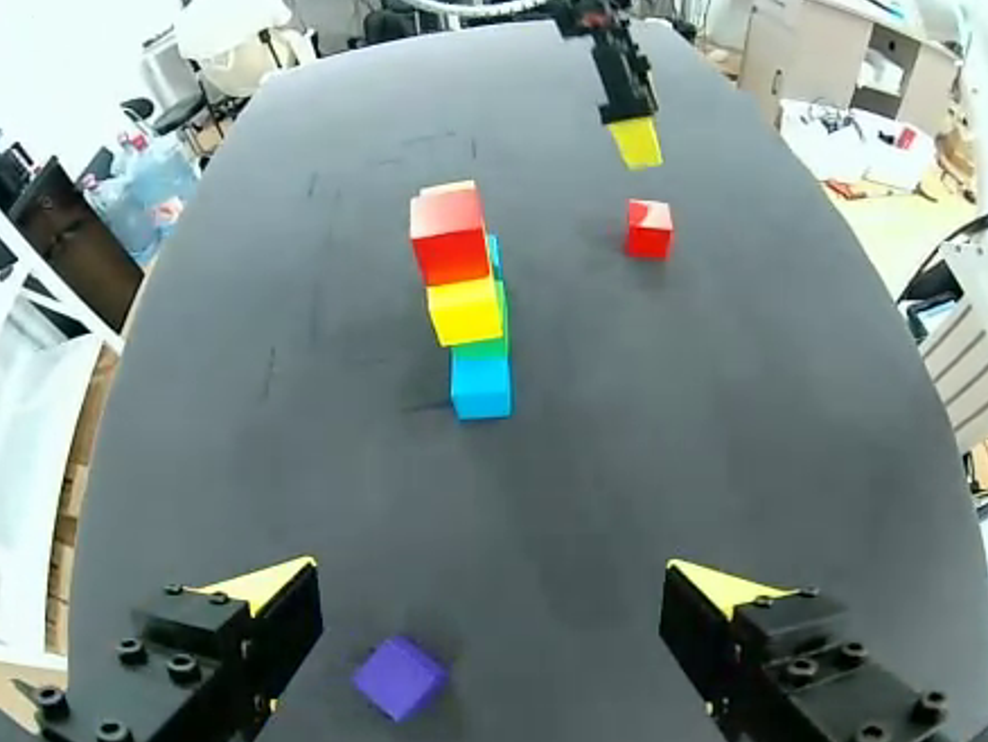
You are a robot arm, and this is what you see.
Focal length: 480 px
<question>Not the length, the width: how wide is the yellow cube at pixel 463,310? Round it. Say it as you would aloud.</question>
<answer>Three centimetres.</answer>
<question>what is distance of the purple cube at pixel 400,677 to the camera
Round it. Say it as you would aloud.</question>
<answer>Nineteen centimetres.</answer>
